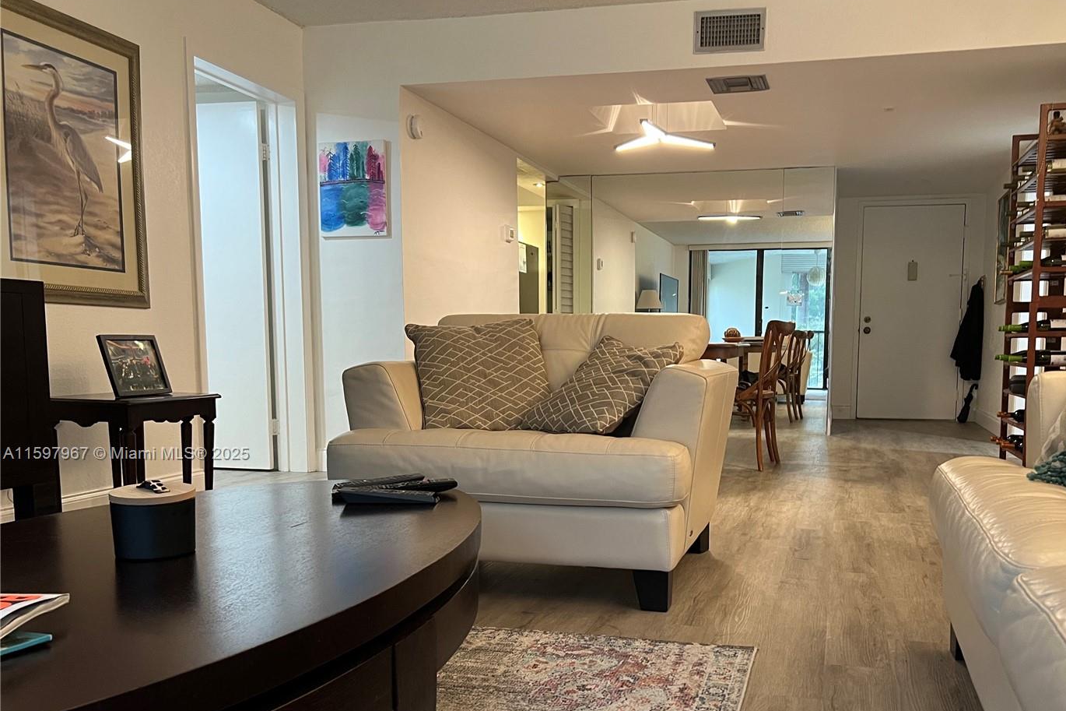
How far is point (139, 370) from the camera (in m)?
3.781
